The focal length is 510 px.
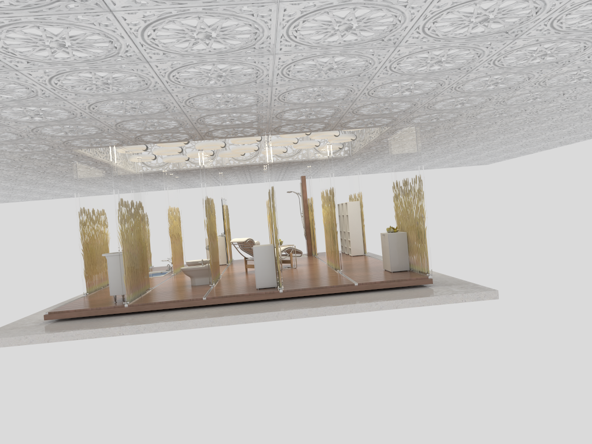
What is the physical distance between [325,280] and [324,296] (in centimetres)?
87

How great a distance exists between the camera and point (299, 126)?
30.1ft

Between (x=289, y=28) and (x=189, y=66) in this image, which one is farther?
(x=189, y=66)

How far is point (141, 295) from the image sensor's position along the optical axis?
358 inches

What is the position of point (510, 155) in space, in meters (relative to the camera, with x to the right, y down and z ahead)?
(7.97, -2.46, 19.02)

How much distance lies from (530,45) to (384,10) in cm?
224

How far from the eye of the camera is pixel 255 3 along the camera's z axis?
385cm

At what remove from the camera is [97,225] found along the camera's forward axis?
430 inches

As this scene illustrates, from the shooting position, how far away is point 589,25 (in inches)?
197

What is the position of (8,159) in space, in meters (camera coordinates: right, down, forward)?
(-5.66, -1.24, 10.11)

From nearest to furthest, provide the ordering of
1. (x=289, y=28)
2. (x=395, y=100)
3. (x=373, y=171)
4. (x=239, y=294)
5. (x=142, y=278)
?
1. (x=289, y=28)
2. (x=395, y=100)
3. (x=239, y=294)
4. (x=142, y=278)
5. (x=373, y=171)

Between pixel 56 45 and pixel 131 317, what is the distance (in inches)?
186

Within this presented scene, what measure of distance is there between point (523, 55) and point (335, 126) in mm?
4068

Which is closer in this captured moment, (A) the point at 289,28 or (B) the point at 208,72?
(A) the point at 289,28

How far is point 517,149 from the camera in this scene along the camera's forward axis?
1681cm

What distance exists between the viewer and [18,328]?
783cm

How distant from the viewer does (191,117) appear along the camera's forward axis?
768cm

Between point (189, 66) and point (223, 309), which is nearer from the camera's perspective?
point (189, 66)

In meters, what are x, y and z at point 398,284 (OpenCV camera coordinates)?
(1.69, 1.03, 8.48)

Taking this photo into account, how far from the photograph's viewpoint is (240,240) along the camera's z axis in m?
11.5

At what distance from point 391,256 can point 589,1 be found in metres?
5.79

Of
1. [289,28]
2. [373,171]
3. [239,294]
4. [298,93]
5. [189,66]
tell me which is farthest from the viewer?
[373,171]

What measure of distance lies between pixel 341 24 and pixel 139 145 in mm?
8085
